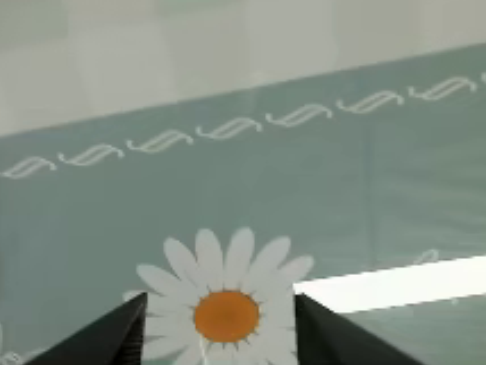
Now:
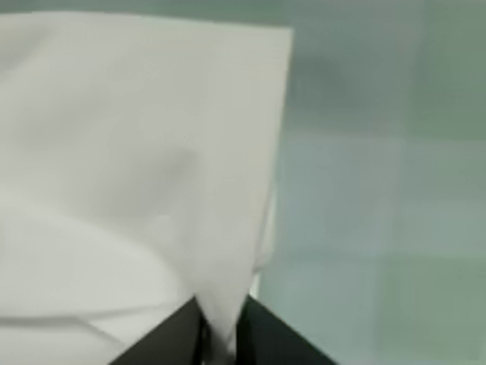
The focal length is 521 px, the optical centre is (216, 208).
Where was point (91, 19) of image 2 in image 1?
out of view
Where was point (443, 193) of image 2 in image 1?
out of view
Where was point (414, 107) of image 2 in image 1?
out of view
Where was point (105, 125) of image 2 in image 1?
out of view
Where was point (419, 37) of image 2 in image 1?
out of view
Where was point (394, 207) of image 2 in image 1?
out of view
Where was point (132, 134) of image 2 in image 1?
out of view
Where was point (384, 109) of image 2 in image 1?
out of view
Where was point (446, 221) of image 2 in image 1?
out of view
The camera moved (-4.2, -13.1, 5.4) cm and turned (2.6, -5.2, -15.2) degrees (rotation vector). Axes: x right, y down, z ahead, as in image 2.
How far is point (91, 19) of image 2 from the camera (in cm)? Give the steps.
Same point in image 1: out of view, so can't triangulate
Depth ≈ 17.0 cm
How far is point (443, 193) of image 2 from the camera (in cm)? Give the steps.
Same point in image 1: out of view, so can't triangulate
Depth ≈ 17.3 cm
